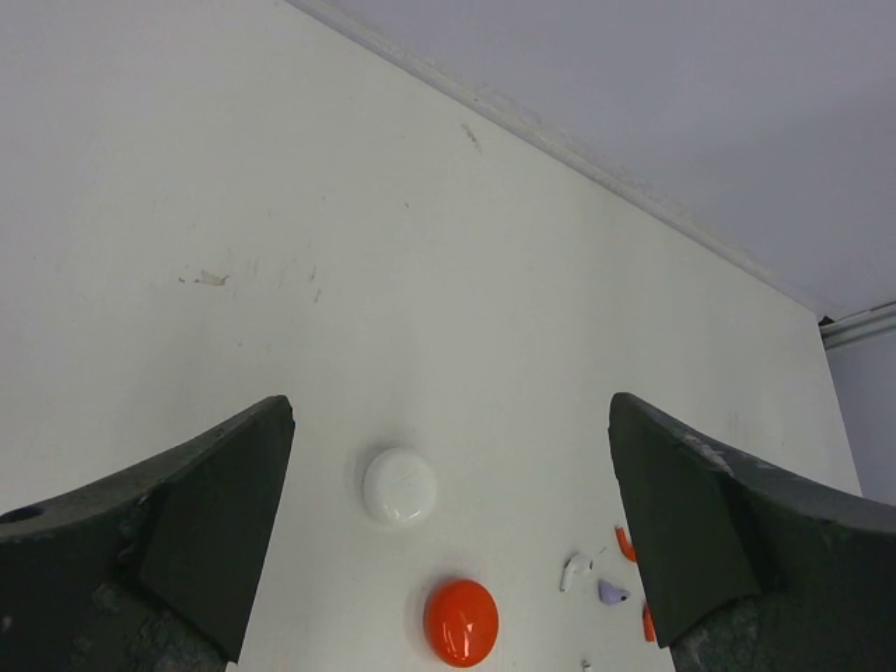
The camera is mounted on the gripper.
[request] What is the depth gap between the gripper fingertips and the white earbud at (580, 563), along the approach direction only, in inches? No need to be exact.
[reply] 2 inches ahead.
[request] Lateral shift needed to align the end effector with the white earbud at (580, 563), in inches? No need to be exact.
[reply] Around 4 inches to the right.
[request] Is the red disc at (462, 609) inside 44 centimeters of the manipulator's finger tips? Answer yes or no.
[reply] yes
